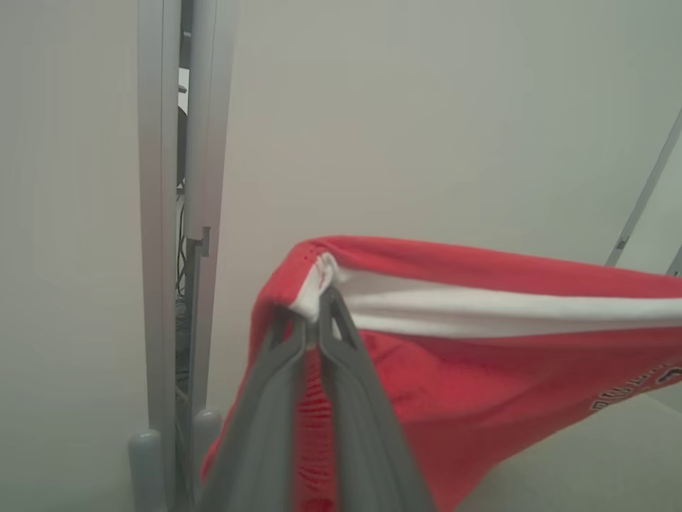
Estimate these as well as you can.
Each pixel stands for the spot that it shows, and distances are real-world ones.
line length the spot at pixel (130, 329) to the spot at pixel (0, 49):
25cm
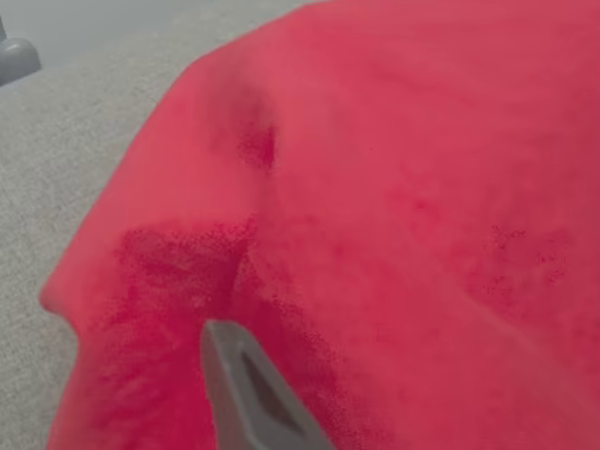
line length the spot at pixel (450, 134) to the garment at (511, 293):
3cm
